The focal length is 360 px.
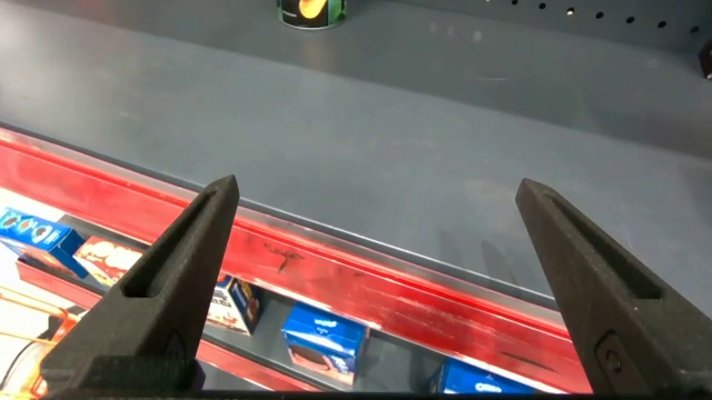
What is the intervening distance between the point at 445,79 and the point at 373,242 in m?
0.174

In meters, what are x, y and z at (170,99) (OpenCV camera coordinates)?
(-0.137, -0.076, 0.268)

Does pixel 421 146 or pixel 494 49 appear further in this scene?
pixel 494 49

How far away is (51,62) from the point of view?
28.6 cm

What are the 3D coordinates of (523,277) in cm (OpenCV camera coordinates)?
(9.5, 4.3, 20.1)

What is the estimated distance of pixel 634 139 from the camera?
278 mm

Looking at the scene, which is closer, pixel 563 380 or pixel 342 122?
pixel 563 380

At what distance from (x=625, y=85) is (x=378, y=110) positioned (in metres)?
0.230

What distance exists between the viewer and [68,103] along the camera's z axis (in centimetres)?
26.0

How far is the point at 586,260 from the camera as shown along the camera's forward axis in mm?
84

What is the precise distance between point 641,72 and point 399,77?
230mm

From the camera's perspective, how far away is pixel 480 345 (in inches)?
8.12

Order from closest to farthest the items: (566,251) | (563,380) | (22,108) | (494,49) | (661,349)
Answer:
(661,349), (566,251), (563,380), (22,108), (494,49)

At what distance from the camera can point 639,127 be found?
287mm

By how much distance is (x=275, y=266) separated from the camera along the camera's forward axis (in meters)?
0.224

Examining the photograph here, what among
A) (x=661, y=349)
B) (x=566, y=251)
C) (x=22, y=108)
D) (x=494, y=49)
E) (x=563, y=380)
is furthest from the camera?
(x=494, y=49)

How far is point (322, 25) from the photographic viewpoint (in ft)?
1.128

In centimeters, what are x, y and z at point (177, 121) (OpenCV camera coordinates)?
(-12.5, -5.6, 25.5)

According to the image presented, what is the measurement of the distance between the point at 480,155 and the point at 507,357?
13.4cm

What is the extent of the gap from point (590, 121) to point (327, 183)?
0.723 ft

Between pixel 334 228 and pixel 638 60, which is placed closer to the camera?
pixel 334 228

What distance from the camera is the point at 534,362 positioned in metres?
0.201

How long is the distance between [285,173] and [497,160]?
149 mm
